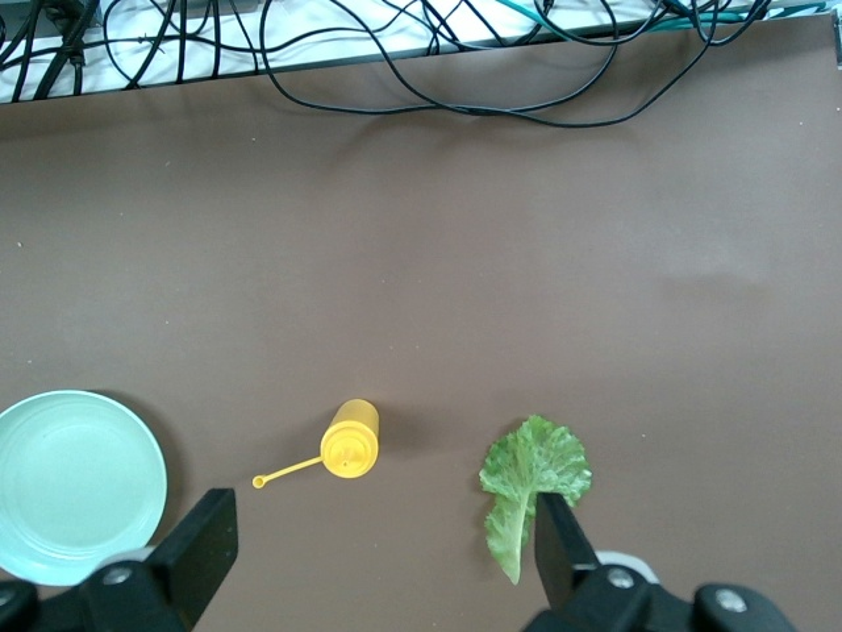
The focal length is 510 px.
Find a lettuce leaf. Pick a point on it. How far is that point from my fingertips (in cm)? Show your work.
Where the fingertips would meet: at (391, 503), depth ≈ 16.4 cm
Lettuce leaf: at (540, 457), depth ≈ 55.9 cm
Ahead = object depth − fingertip depth = 55.9 − 16.4 = 39.5 cm
Right of the fingertips ≈ 13.8 cm
Down from the fingertips ≈ 9.3 cm
Distance = √(ahead² + right² + down²) = √(39.5² + 13.8² + 9.3²) = 42.9 cm
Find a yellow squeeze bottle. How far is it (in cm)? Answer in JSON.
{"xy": [349, 450], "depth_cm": 41.1}
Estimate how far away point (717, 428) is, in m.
0.59
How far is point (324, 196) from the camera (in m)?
0.56
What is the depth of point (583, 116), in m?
0.59
